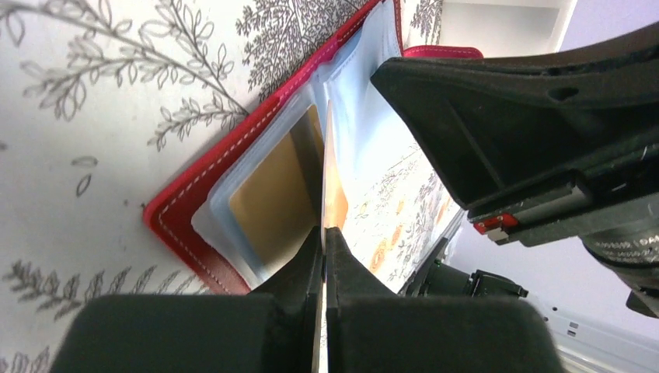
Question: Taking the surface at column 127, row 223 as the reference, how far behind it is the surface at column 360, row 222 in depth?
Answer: The surface at column 360, row 222 is farther by 5.8 inches.

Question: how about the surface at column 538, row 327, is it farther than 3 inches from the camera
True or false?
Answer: false

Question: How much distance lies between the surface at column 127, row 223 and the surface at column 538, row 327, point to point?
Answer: The distance is about 3.7 inches.

